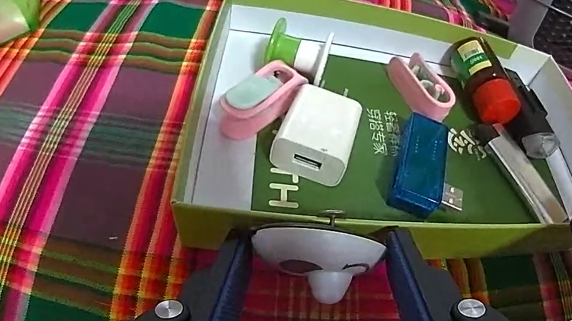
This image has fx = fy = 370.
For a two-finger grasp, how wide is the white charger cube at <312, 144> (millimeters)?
31 millimeters
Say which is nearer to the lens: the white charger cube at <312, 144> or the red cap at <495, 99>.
Going with the white charger cube.
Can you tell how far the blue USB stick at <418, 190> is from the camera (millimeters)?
Roughly 158 millimeters.
